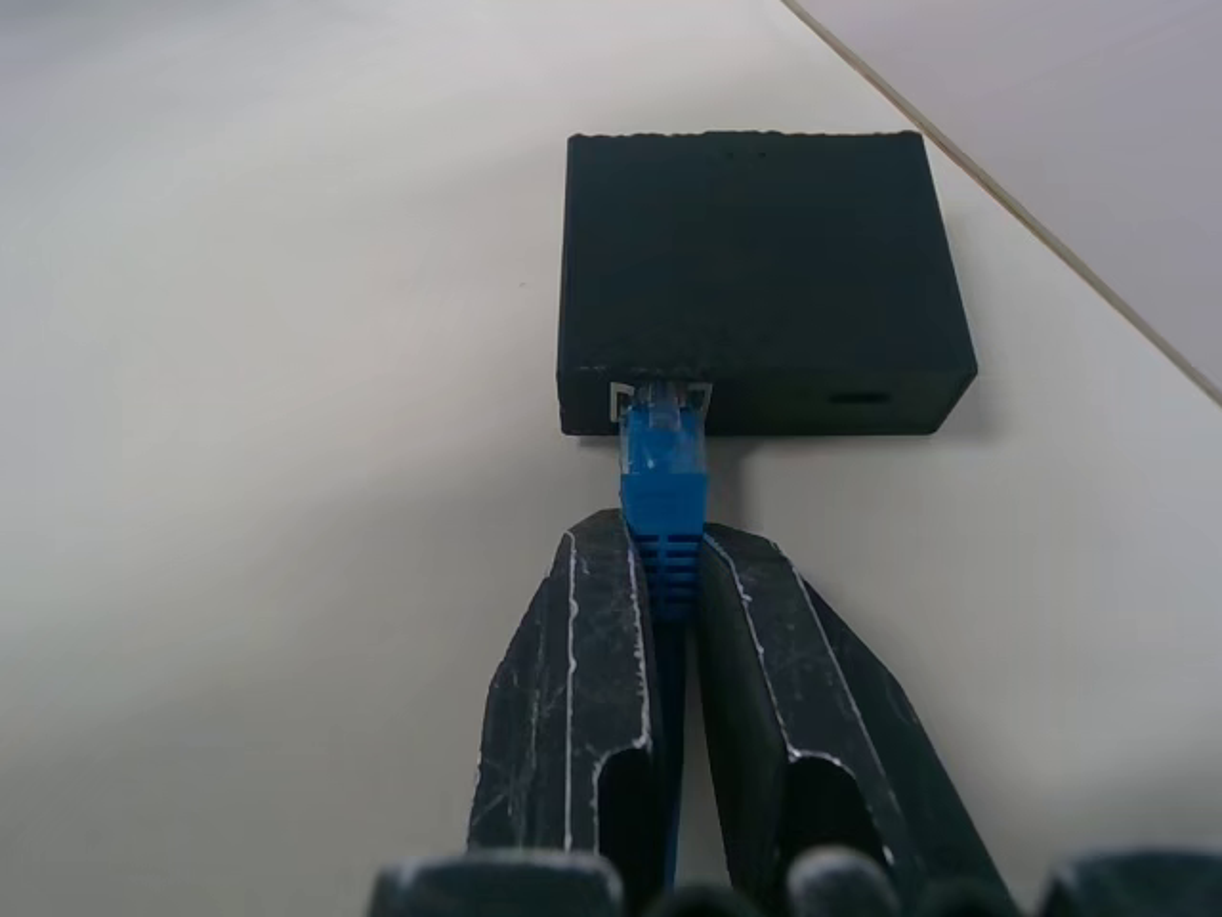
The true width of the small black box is 0.05 meters.
